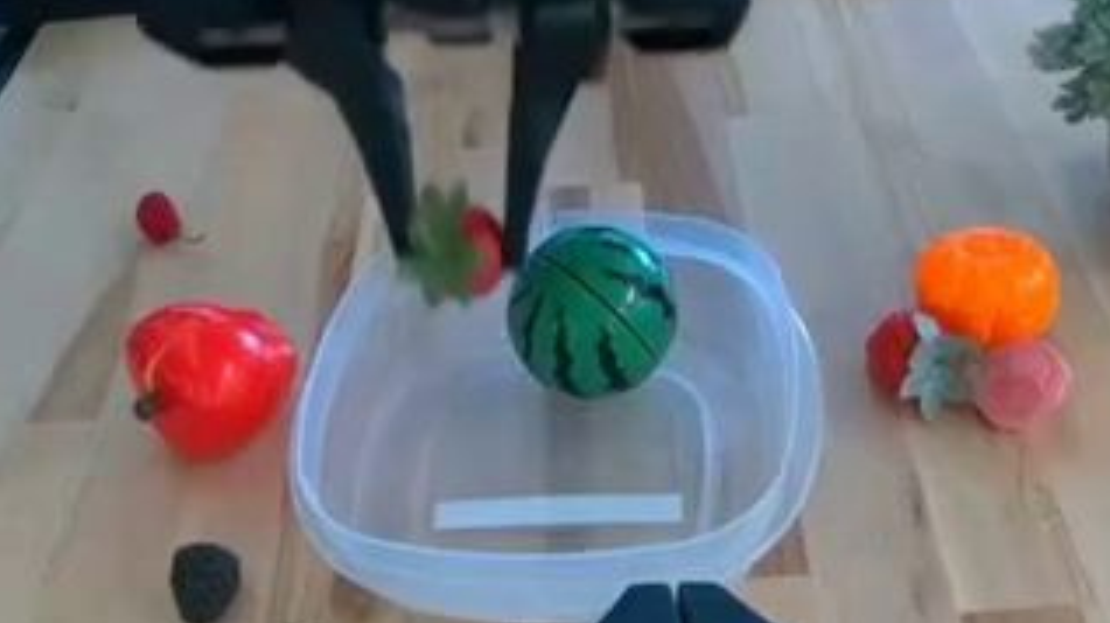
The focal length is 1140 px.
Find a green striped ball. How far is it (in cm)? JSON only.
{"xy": [586, 306], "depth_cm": 38.6}
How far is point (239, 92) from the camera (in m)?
0.640
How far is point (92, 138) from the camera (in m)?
0.618
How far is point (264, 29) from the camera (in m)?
0.347
